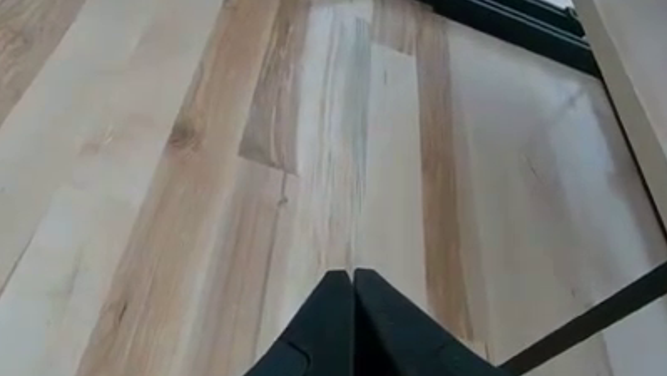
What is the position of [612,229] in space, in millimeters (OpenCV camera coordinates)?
(223, 34, 452)

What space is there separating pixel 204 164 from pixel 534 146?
29.4cm

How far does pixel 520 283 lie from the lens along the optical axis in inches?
14.68

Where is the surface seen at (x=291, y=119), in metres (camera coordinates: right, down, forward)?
(-0.031, -0.049, 0.386)

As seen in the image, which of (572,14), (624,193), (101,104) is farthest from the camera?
(572,14)

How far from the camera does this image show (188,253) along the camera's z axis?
0.289 m

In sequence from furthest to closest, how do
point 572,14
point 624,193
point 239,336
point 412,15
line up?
point 572,14 → point 412,15 → point 624,193 → point 239,336

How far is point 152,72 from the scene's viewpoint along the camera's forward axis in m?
0.362

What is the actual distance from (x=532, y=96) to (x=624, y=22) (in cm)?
22.3

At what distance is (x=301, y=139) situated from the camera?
1.236 ft

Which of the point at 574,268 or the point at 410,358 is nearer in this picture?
the point at 410,358

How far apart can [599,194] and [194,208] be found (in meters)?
0.347

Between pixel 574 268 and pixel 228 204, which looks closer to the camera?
pixel 228 204

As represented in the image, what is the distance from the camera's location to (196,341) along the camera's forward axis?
26.1cm

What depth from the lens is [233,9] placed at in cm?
44.1

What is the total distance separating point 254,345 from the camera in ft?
0.892

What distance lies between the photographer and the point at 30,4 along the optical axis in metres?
0.358

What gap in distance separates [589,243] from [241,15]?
32.7cm

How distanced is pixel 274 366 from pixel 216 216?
0.254 metres

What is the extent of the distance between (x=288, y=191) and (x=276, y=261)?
0.177 feet

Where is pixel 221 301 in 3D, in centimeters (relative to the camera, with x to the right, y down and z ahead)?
(-5.9, 6.0, 27.9)

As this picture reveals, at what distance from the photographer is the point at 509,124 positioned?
0.488 meters

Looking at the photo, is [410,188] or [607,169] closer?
[410,188]
